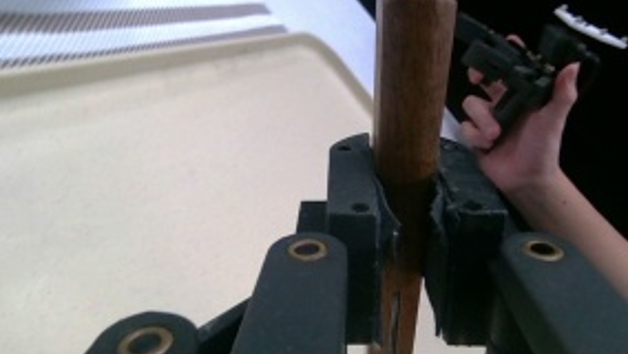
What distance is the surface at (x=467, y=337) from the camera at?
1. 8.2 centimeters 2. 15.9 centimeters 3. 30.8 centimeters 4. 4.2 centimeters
1. 8.2 centimeters
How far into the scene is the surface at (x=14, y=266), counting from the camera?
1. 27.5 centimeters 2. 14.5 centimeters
2. 14.5 centimeters
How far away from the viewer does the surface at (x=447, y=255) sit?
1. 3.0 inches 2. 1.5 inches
1. 3.0 inches
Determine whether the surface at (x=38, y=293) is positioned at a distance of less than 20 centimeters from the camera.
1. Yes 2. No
1. Yes
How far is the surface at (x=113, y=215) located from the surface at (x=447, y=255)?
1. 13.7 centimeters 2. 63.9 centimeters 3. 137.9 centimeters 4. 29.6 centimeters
1. 13.7 centimeters
